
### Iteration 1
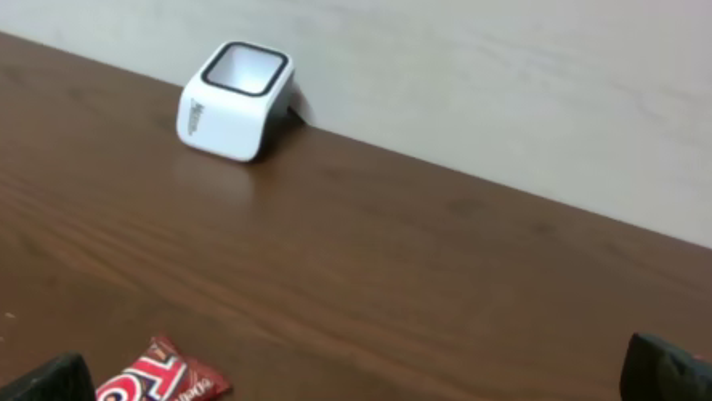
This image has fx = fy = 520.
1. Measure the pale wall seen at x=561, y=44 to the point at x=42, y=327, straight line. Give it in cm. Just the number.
50.4

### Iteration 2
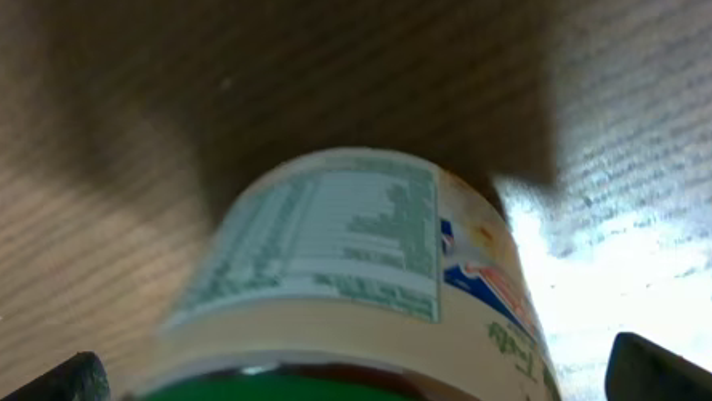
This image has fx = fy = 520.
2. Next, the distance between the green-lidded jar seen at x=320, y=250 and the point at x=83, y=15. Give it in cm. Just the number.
7.2
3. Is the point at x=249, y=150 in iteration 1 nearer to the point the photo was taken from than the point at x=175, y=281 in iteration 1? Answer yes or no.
no
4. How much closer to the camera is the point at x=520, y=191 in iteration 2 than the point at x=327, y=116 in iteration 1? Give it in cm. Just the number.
51.4
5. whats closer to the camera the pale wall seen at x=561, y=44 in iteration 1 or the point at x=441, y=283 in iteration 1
point at x=441, y=283 in iteration 1
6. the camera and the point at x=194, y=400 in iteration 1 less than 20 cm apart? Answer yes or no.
no
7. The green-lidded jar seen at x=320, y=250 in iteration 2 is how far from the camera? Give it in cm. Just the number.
7.0
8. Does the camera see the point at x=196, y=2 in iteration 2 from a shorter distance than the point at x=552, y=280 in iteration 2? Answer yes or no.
yes
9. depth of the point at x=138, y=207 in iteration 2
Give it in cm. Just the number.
12.2
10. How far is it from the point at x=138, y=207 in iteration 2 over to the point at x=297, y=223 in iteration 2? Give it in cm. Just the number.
6.1
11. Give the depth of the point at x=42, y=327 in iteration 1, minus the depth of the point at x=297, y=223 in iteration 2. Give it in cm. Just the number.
21.5
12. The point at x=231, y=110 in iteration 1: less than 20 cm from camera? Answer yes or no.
no
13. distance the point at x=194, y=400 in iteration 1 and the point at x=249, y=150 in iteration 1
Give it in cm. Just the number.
28.0
